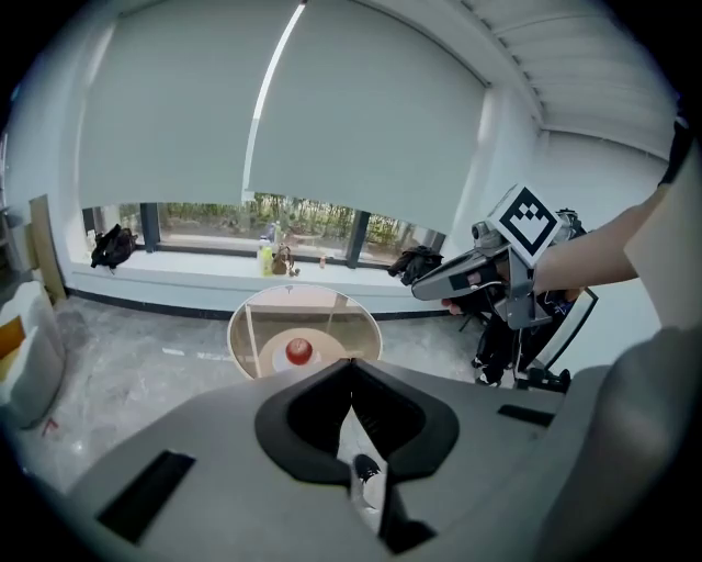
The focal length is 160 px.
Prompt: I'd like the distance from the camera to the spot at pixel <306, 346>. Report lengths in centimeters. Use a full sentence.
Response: The spot at pixel <306, 346> has a depth from the camera of 48.2 centimeters.

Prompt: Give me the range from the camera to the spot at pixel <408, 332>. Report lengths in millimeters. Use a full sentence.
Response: Along the camera's viewing axis, the spot at pixel <408, 332> is 1511 millimeters out.

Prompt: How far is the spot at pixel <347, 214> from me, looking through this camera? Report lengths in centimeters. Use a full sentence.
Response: From the lens, the spot at pixel <347, 214> is about 134.7 centimeters away.

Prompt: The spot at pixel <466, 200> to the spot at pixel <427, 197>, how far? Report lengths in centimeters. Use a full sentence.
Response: The segment joining the spot at pixel <466, 200> and the spot at pixel <427, 197> has a length of 51.6 centimeters.

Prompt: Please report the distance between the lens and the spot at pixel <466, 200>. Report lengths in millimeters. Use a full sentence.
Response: The spot at pixel <466, 200> has a depth from the camera of 1393 millimeters.

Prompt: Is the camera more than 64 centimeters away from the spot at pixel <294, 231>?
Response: Yes

